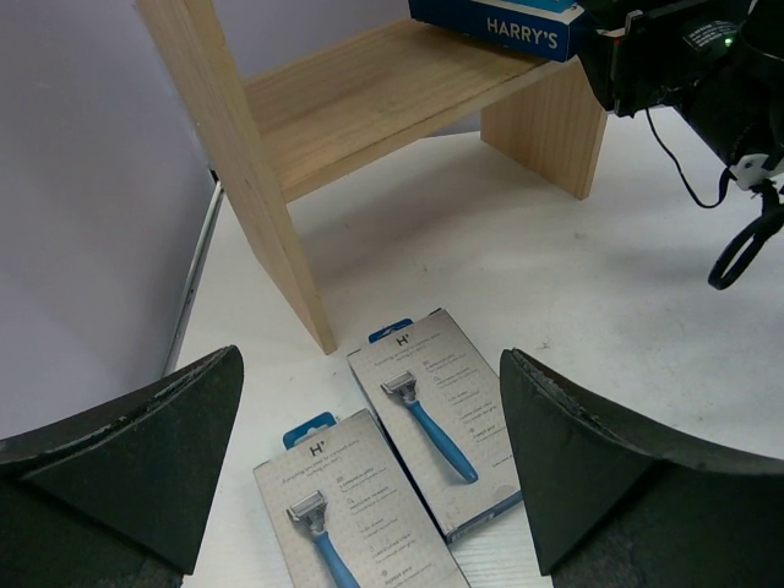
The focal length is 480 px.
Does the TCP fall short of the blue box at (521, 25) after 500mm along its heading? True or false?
False
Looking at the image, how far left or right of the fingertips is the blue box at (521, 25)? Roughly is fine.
113mm to the right
